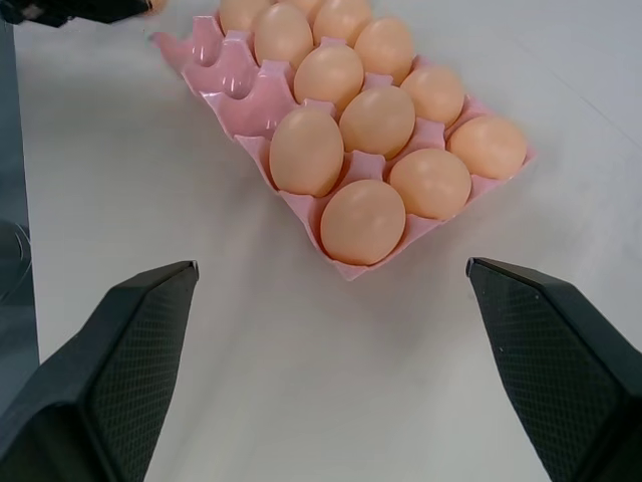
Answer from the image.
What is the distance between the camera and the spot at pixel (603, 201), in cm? Depth: 23.6cm.
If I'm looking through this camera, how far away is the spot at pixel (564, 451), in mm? Estimated at 65mm.
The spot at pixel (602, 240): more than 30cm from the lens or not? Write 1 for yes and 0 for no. 0
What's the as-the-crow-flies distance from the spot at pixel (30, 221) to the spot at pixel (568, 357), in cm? Around 27.2cm, point to point.
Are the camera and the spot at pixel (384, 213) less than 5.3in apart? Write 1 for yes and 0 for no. 0
